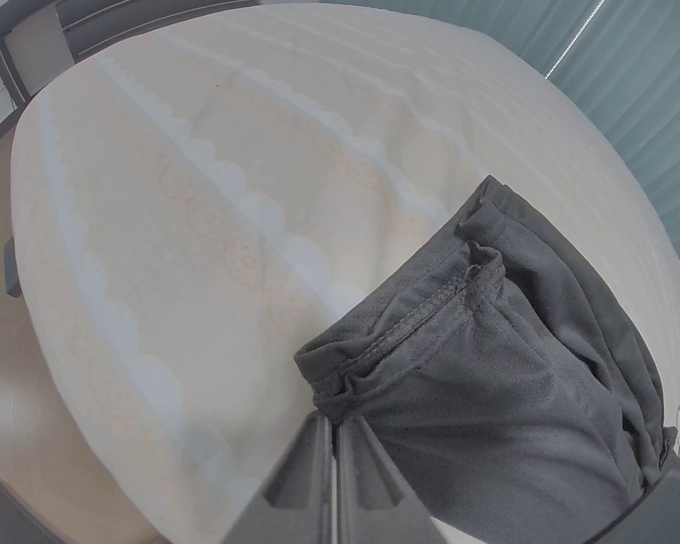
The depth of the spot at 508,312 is 10.9 centimetres.
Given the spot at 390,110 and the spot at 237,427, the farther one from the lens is the spot at 390,110.
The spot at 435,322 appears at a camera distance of 10.0 centimetres.
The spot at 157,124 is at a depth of 11.6 centimetres.
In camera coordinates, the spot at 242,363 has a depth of 8.0 centimetres.
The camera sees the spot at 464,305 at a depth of 10.6 centimetres.
